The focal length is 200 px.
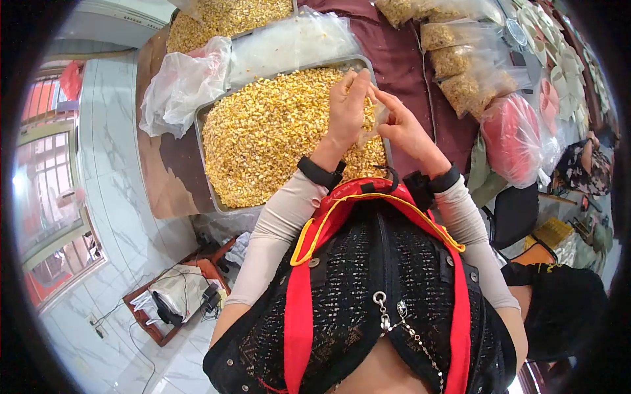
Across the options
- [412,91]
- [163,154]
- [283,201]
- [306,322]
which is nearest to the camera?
[306,322]

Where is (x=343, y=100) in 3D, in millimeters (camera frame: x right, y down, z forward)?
(30, -124, 247)

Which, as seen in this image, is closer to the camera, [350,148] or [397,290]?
[397,290]

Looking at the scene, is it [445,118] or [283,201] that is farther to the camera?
[445,118]

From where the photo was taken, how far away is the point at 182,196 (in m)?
0.68

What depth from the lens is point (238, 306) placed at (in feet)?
0.61

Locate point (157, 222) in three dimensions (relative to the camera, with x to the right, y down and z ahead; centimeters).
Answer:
(-124.9, 21.9, 115.1)

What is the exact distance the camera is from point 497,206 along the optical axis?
80.7 cm

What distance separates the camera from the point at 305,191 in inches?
11.74

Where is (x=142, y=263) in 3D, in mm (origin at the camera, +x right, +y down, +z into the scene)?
(-1278, 497, 947)

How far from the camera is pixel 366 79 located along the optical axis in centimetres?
22.1

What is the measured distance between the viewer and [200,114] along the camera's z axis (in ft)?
1.89

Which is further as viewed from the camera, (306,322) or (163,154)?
(163,154)

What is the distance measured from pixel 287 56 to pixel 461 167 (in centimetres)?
64.8

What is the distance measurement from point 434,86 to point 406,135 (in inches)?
16.65

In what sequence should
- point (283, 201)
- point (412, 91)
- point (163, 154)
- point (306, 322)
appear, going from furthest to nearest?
1. point (163, 154)
2. point (412, 91)
3. point (283, 201)
4. point (306, 322)

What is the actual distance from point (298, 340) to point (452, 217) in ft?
0.94

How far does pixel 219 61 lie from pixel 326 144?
1.735 feet

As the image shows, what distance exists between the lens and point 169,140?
63.2 cm

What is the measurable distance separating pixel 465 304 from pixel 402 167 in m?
0.50

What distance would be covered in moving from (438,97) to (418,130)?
39.5cm

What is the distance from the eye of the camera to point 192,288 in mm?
965

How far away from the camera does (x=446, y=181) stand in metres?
0.27
